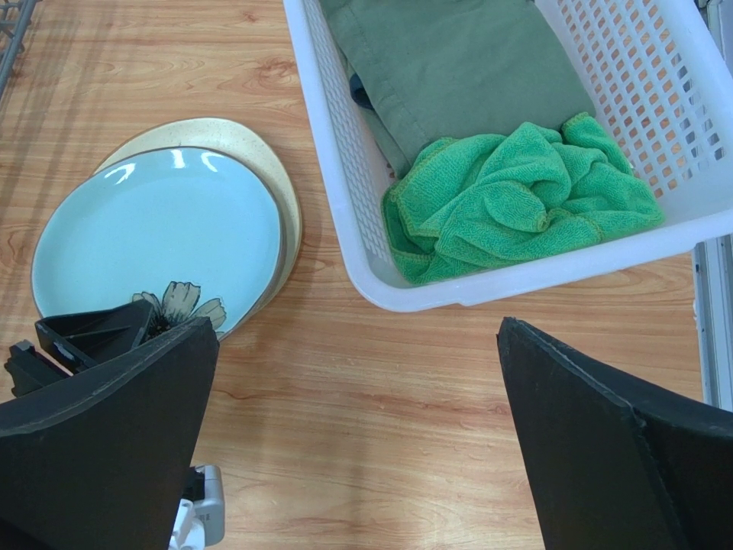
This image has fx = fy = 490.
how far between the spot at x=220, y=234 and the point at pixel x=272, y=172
about 6.8 cm
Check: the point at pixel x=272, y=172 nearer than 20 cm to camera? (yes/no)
no
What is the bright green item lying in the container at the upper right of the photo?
A crumpled green cloth or towel
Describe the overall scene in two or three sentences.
A wood-grain surface is seen from above, with a light blue flower-patterned plate resting on a cream-colored dish at the left. At the upper right, a white plastic basket with holes in its sides holds a crumpled bright green towel and a folded dark green fabric. Black gripper fingers reach in from the lower corners, and the left one is close to the plate.
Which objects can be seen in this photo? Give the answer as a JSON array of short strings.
["light blue plate with a flower design", "cream-colored dish", "white plastic basket", "green towel", "folded dark green fabric", "wood-grain surface", "black gripper fingers", "gray wire object", "metal rail", "white and black device part"]
